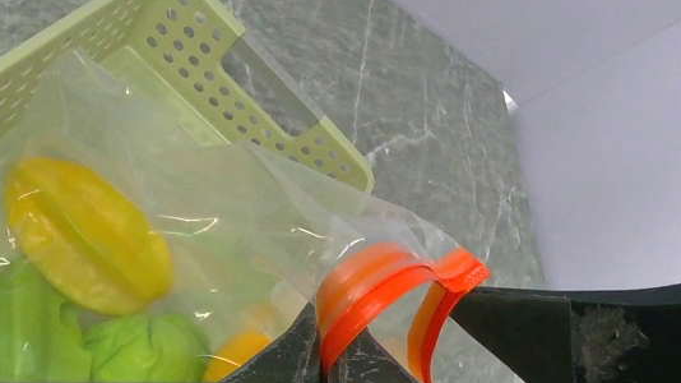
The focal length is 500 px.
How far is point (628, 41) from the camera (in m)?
0.770
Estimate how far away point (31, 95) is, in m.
0.281
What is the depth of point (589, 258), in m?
0.767
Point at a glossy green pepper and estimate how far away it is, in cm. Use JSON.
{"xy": [134, 347], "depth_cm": 24.4}
